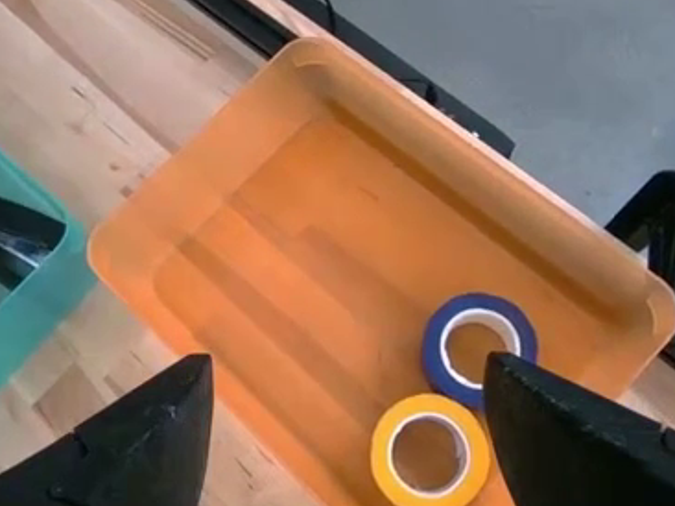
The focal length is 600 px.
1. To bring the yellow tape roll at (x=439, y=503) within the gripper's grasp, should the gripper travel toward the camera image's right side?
yes
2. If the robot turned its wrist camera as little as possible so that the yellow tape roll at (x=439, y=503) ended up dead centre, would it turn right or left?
right
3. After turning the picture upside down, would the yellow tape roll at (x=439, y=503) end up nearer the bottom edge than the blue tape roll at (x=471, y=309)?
no
